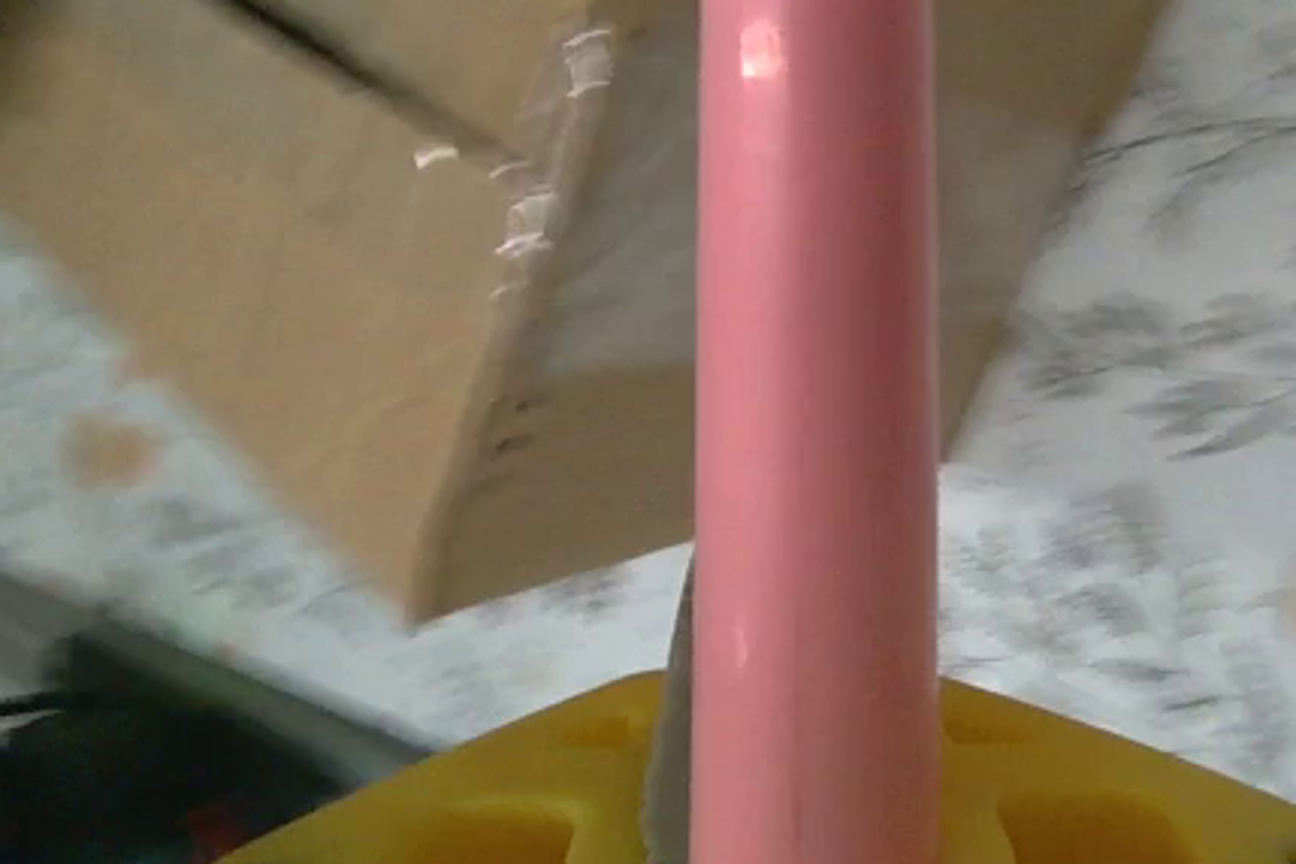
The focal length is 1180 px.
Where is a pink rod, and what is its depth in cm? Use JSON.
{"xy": [817, 732], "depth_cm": 6.0}
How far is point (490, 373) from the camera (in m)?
0.153
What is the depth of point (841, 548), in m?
0.061
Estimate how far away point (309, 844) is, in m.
0.067
